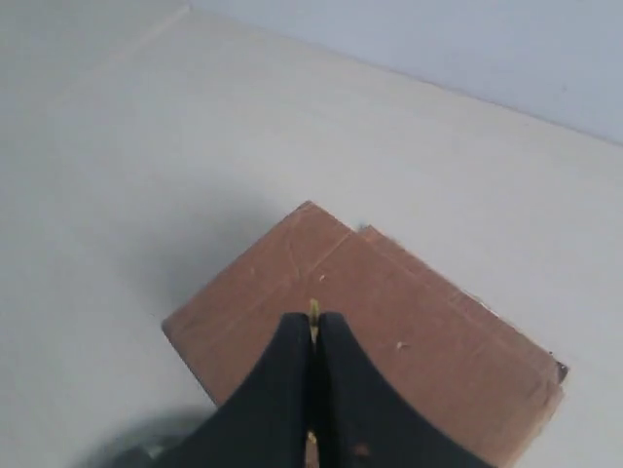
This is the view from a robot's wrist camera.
Which of point (385, 180) or point (497, 277) is the shorter distance from the camera? Answer in JSON.
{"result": "point (497, 277)"}
Point (339, 204) is further than point (483, 413) by how much? (in cm) Answer in JSON.
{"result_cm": 21.7}
I need to know which is nearer the camera, point (341, 188) or point (529, 359). Answer in JSON.
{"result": "point (529, 359)"}
What's the depth of point (55, 59) in this frame? (in cm) Answer in JSON.
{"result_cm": 75.3}
Please compute the straight-line distance between point (529, 359) and point (55, 59). (in cm) Answer in JSON.
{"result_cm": 78.4}
Any idea how far point (385, 180) is from point (341, 188)? (in cm) Answer in JSON.
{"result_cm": 4.3}
